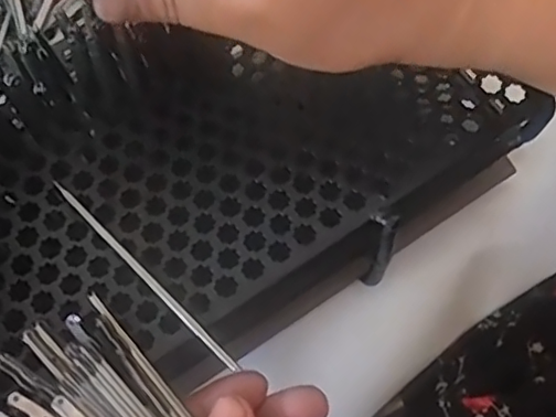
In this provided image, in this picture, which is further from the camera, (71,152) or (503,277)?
(503,277)

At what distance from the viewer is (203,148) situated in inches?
10.48

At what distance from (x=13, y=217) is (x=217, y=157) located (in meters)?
0.084

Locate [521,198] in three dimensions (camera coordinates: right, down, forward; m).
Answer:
(0.127, -0.005, 0.331)

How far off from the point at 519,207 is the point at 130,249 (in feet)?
0.660

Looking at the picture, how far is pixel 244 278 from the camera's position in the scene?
0.795ft

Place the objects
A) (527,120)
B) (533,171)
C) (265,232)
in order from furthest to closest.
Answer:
(533,171) > (527,120) > (265,232)

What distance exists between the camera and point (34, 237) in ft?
0.837

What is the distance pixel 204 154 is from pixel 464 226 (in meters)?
0.138

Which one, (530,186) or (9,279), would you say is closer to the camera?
(9,279)

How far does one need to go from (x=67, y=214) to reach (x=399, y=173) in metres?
0.133

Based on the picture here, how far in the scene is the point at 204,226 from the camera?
0.253 meters

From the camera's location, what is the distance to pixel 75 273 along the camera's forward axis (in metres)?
0.250

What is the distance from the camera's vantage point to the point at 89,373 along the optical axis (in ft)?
0.726

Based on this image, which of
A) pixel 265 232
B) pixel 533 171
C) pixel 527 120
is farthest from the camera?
pixel 533 171

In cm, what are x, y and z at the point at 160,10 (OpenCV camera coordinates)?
(-3.9, -6.5, 21.3)

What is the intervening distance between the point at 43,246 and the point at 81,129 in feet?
0.167

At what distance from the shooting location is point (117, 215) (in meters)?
0.258

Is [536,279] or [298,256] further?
[536,279]

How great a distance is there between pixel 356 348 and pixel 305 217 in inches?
3.80

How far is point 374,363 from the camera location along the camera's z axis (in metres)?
0.320

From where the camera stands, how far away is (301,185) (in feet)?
0.841

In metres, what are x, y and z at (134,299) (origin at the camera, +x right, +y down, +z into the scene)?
(-0.054, 0.034, 0.243)
